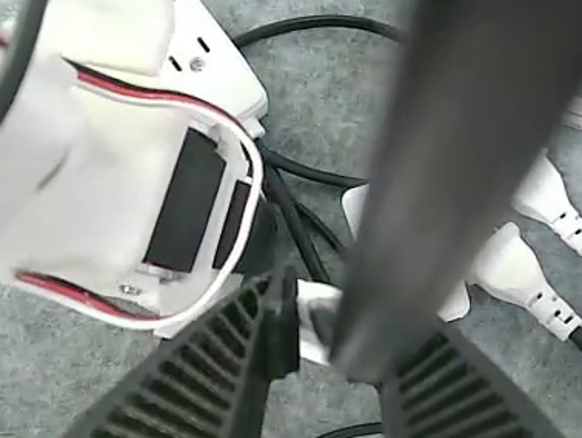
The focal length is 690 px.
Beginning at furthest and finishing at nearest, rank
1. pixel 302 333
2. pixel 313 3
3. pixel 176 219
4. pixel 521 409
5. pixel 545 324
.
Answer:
pixel 313 3 > pixel 545 324 > pixel 176 219 > pixel 302 333 > pixel 521 409

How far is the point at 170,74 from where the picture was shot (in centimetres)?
24.7

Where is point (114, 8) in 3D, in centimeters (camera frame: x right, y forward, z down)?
(-4.0, 16.1, -4.8)

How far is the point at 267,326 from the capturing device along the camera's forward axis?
11.5 cm

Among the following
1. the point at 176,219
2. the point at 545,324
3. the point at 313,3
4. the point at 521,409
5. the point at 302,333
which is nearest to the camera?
the point at 521,409

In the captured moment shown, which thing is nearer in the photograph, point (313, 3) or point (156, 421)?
point (156, 421)

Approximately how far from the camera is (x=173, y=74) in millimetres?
247

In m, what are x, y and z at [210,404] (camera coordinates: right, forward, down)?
(-0.011, 0.096, 0.025)

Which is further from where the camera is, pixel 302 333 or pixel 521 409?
pixel 302 333

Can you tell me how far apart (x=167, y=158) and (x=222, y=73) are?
9.6 cm

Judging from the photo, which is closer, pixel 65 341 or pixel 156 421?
pixel 156 421

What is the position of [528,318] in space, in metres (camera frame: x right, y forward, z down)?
(0.079, 0.226, 0.033)

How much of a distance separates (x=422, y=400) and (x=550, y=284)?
0.15 m

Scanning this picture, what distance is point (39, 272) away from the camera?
0.16m

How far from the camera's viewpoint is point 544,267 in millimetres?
230

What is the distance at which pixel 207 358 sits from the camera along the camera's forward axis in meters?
0.10

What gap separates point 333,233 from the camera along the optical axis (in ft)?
0.80

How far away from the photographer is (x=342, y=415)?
0.23 meters

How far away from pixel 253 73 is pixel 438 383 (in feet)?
0.63

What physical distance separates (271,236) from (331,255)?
26 mm

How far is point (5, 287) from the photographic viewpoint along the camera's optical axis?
0.26 metres

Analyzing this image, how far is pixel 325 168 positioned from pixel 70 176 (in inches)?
4.84
